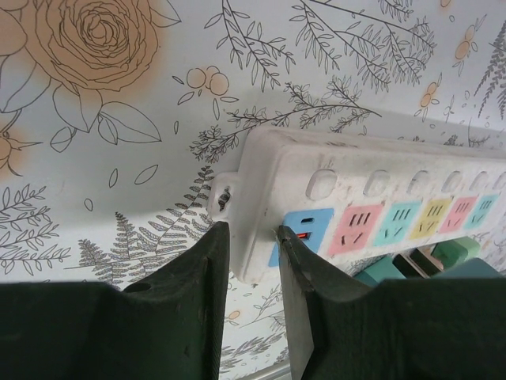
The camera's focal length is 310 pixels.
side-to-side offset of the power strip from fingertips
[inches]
2.3 inches to the right

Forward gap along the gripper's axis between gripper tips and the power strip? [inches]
Approximately 1.0 inches

